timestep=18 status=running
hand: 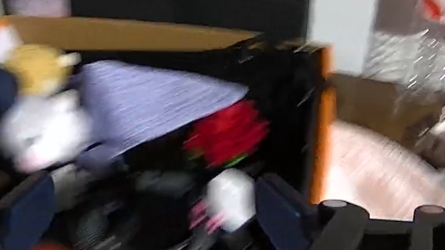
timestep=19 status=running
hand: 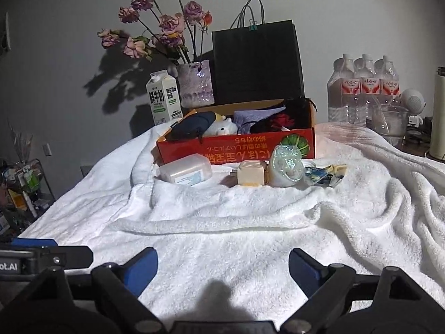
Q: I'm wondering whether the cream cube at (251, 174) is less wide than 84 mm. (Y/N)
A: Y
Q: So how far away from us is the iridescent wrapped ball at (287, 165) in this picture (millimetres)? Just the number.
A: 367
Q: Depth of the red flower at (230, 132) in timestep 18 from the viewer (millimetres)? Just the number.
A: 323
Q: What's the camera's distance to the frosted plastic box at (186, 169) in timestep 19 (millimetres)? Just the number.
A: 451
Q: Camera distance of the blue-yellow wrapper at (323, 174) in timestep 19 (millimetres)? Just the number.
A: 342
